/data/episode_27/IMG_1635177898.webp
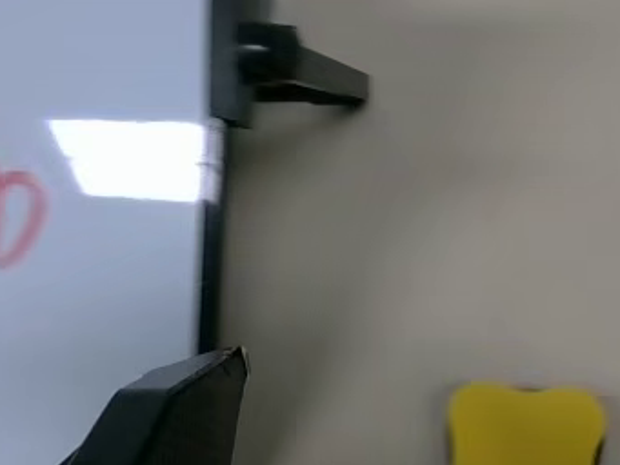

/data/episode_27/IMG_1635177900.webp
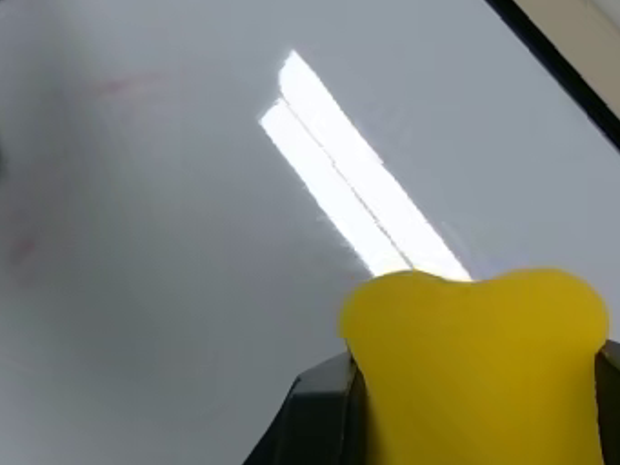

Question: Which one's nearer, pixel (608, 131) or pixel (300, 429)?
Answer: Pixel (300, 429).

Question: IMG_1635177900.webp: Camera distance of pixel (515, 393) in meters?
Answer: 0.088 m.

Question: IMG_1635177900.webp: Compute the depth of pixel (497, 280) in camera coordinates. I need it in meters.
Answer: 0.095 m.

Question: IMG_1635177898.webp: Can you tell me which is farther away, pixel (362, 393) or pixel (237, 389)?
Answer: Pixel (362, 393).

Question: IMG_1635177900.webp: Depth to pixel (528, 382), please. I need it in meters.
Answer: 0.088 m.

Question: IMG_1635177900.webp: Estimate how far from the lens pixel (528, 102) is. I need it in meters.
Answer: 0.134 m.

